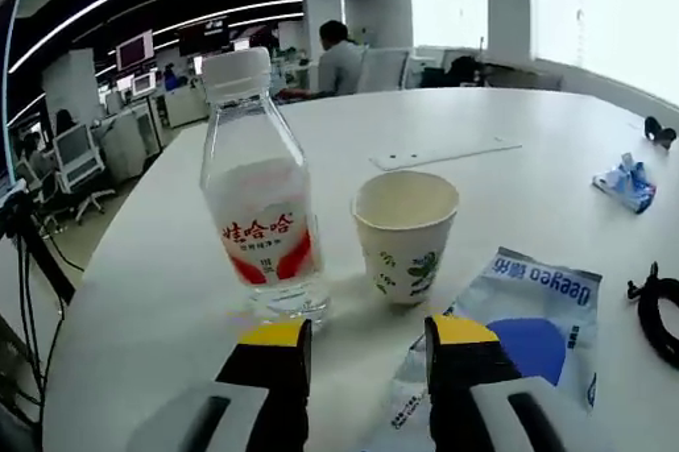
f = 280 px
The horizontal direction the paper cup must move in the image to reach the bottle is left.
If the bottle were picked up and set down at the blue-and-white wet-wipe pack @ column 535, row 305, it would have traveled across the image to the right.
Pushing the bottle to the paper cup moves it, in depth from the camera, farther
